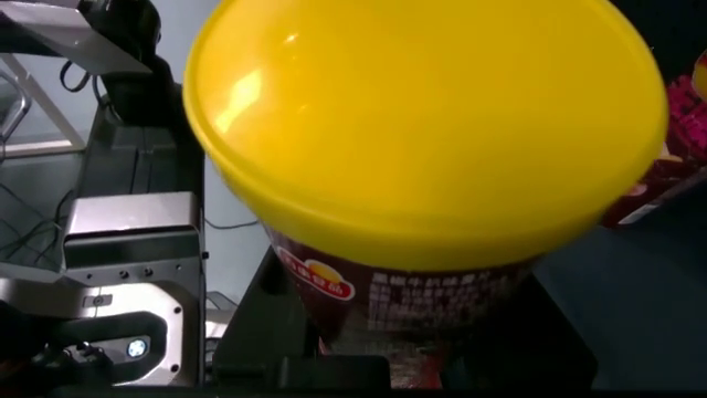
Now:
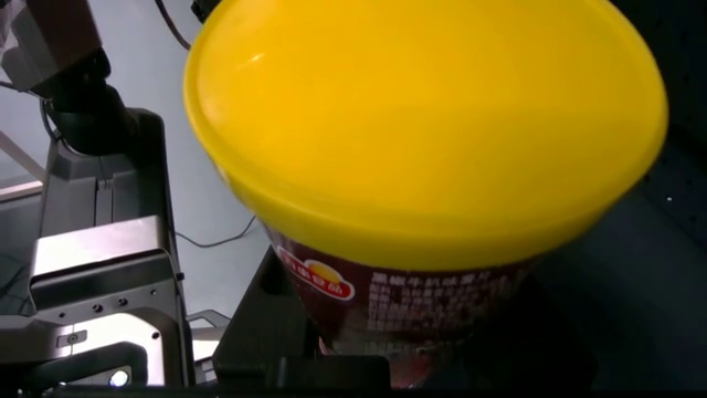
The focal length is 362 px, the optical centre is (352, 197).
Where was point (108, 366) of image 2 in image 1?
[128, 333]
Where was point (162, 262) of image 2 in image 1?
[191, 239]
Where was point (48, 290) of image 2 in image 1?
[79, 249]
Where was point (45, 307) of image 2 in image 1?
[74, 266]
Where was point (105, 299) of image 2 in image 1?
[132, 266]
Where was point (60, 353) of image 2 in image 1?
[85, 313]
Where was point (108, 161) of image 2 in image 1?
[151, 133]
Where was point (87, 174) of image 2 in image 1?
[130, 142]
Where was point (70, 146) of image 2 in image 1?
[116, 113]
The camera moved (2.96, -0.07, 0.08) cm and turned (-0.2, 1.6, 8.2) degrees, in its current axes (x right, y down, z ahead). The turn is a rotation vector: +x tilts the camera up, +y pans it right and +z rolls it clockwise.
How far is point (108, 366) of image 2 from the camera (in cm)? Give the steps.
In image 1: (128, 333)
Lens distortion: small
With the camera's turn undone = (128, 333) rotated by (0.2, -1.6, -8.2) degrees = (136, 366)
Parallax in x = 136 - 108 = 28 px
Pixels from centre = 136 - 352 = -216 px
Depth = (focal length × move right - pixels from centre × move ahead) / parallax = (362 × 2.96 - (-216) × 0.08) / 28 = (1071.52 - (-17.28)) / 28 = 1088.8 / 28 = 38.9 cm
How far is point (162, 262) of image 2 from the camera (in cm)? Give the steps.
In image 1: (191, 239)
Lens distortion: small
With the camera's turn undone = (191, 239) rotated by (0.2, -1.6, -8.2) degrees = (187, 262)
Parallax in x = 187 - 162 = 25 px
Pixels from centre = 187 - 352 = -165 px
Depth = (focal length × move right - pixels from centre × move ahead) / parallax = (362 × 2.96 - (-165) × 0.08) / 25 = (1071.52 - (-13.2)) / 25 = 1084.72 / 25 = 43.4 cm
